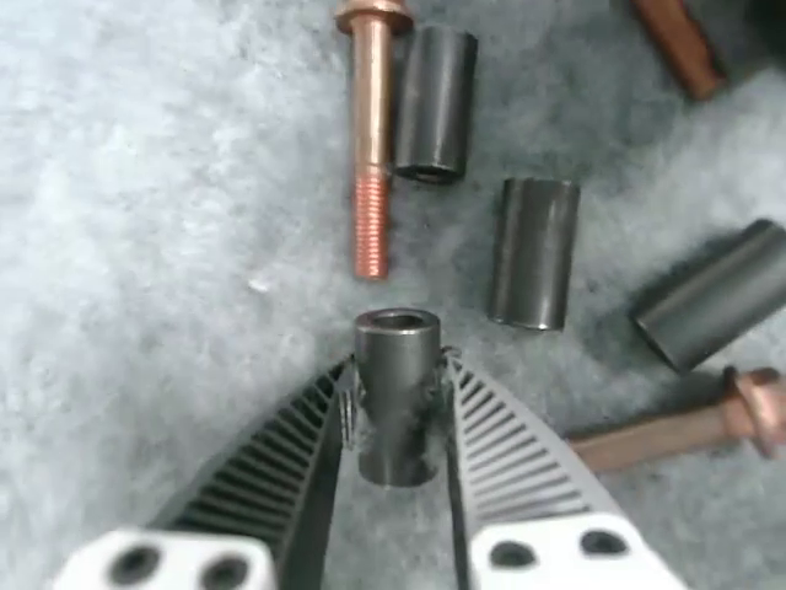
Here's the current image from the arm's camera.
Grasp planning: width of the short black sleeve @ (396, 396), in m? 0.017
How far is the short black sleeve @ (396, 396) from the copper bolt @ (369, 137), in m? 0.065
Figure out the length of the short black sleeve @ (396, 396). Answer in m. 0.039
